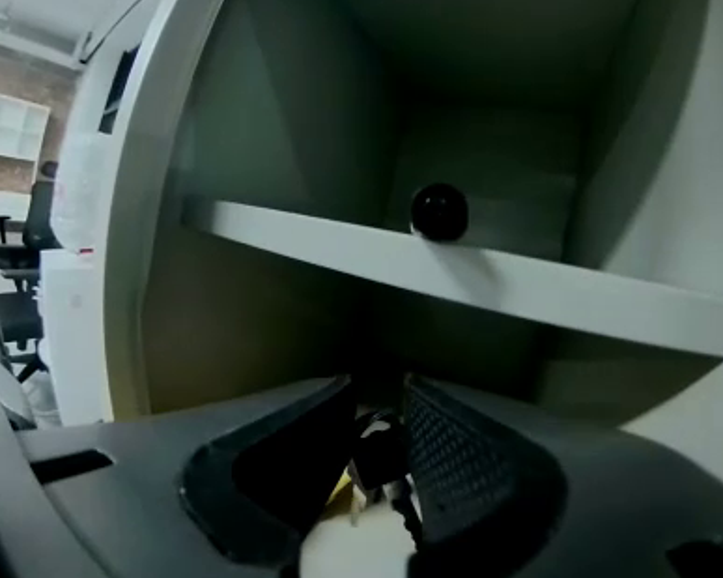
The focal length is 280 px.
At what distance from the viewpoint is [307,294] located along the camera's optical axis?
1.096ft

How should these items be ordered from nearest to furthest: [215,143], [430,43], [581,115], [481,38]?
[215,143] < [481,38] < [430,43] < [581,115]

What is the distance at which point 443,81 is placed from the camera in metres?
0.332

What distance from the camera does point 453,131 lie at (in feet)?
1.332

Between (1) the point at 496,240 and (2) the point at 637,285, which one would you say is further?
(1) the point at 496,240

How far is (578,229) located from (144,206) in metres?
0.427

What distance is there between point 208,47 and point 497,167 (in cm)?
41.0

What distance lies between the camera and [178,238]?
17.6cm

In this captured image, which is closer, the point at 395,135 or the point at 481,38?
the point at 481,38

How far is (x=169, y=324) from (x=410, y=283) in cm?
18.1

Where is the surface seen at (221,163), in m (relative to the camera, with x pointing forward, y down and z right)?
(0.183, -0.088, -0.105)

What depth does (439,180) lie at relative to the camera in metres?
0.431

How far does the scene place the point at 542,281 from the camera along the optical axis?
0.271 feet

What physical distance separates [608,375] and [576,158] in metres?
0.344

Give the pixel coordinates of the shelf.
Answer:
(529, 285)

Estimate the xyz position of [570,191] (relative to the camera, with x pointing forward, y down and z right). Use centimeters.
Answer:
(34.0, -13.3, 31.3)

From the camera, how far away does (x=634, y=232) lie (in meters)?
0.149

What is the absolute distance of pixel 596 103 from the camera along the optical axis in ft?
0.775
